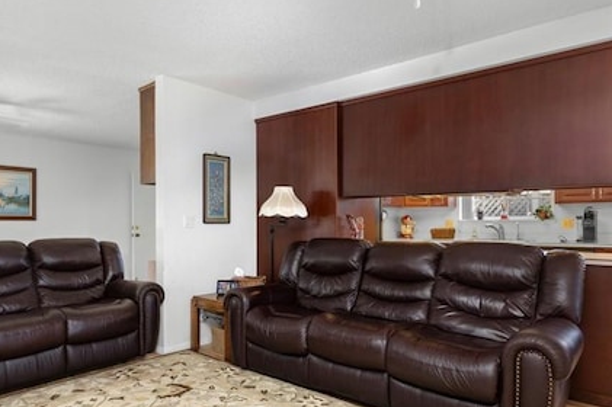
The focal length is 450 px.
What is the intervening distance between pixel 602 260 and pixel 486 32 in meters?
1.79

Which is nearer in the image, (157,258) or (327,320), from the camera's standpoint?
(327,320)

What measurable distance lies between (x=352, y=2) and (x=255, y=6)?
2.04ft

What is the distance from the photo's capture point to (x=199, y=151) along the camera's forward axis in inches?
175

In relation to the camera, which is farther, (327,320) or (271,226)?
(271,226)

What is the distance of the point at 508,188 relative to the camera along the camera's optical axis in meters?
3.60

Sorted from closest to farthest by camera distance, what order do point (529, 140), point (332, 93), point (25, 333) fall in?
1. point (25, 333)
2. point (529, 140)
3. point (332, 93)

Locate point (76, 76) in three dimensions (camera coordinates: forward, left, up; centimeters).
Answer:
(411, 221, 122)

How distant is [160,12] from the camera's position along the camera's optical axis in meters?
2.90

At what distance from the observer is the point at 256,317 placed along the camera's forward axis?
340 centimetres

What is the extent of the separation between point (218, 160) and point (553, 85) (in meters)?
2.98

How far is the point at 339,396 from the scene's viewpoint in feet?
9.77

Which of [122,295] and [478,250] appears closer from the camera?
[478,250]

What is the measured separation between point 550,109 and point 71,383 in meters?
4.00

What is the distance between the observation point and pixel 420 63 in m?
3.97

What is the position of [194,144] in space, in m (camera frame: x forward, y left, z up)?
(4.39, 1.13, 0.59)

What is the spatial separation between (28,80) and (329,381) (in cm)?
394

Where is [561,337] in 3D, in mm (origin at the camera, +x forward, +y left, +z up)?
(2382, -1276, -679)

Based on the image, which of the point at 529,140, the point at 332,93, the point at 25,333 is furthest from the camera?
the point at 332,93

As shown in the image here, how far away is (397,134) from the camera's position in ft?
13.7

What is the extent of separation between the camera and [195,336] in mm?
4050

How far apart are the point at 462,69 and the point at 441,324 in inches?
80.5

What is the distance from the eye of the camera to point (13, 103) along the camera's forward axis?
4.95 meters
